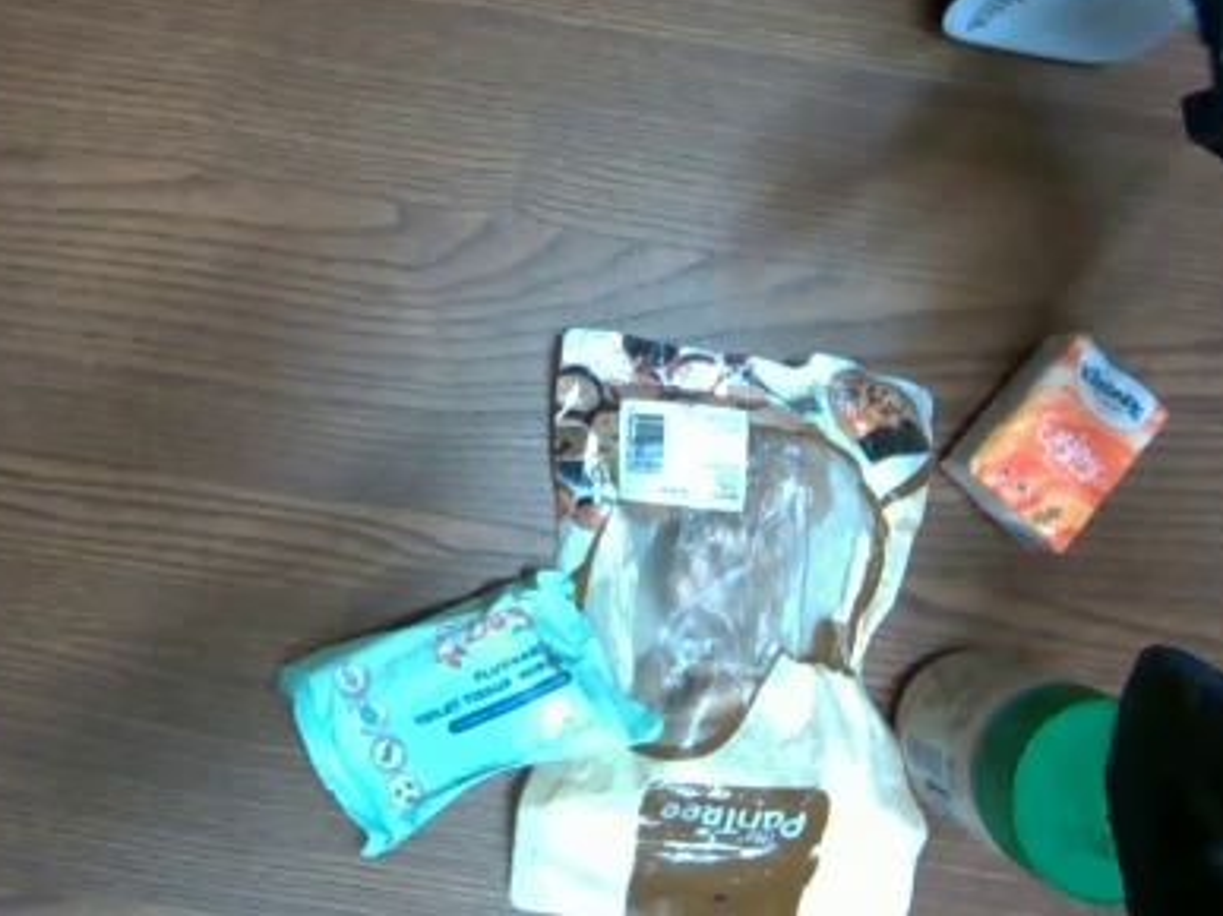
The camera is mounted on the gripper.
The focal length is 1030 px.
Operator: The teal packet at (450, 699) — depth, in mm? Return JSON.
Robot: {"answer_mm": 374}
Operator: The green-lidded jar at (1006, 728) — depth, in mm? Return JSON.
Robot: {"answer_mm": 346}
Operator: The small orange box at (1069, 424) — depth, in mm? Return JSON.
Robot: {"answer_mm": 401}
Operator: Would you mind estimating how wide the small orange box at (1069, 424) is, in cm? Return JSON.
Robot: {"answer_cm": 5.5}
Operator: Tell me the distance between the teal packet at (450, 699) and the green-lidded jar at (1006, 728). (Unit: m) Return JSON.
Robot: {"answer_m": 0.191}
